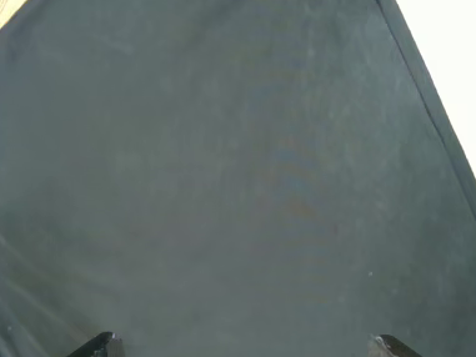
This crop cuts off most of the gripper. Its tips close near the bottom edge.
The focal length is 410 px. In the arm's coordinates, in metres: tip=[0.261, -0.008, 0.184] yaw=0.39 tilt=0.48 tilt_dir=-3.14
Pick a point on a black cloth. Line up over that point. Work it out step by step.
Black cloth: pixel (201, 194)
Going straight down, the gripper lands at: (376, 194)
Error right in the picture ≈ -0.134 m
Error up in the picture ≈ -0.014 m
Picture right, in the arm's axes = (cos(yaw), sin(yaw)) = (cos(0.39), sin(0.39)) = (0.925, 0.380)
Picture up, in the arm's axes = (-sin(yaw), cos(yaw)) = (-0.380, 0.925)
Move = error right × picture right + error up × picture up = -0.134 × (0.925, 0.380) + (-0.014) × (-0.380, 0.925) = (-0.119, -0.064) m
New position = tip + move = (0.261, -0.008) + (-0.119, -0.064) = (0.142, -0.072) m
Length of the move = √((-0.119)² + (-0.064)²) = 0.135 m
Lined up before moving (within 0.02 m)? 0.135 ≥ 0.02, so no
